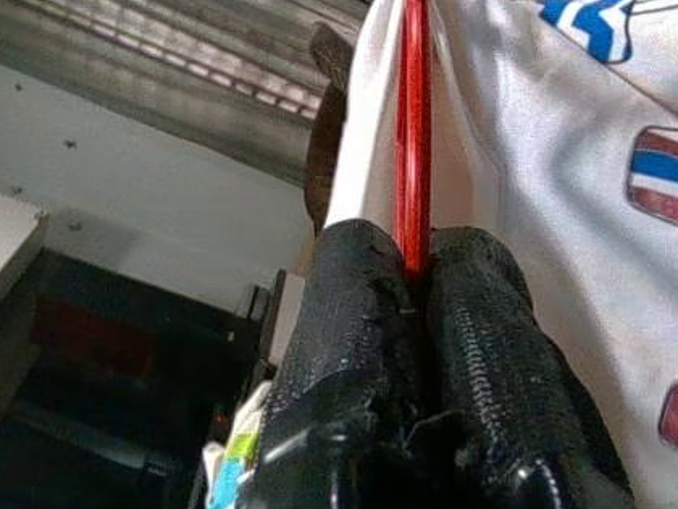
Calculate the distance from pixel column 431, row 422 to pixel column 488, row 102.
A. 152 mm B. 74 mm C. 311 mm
A
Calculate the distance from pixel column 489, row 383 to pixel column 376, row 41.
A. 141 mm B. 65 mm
A
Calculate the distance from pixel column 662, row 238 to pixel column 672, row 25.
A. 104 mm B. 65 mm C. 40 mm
B
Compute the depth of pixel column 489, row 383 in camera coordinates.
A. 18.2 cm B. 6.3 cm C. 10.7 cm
B
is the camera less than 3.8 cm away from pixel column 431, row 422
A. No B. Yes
A
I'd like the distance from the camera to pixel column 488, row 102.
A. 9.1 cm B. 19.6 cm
B
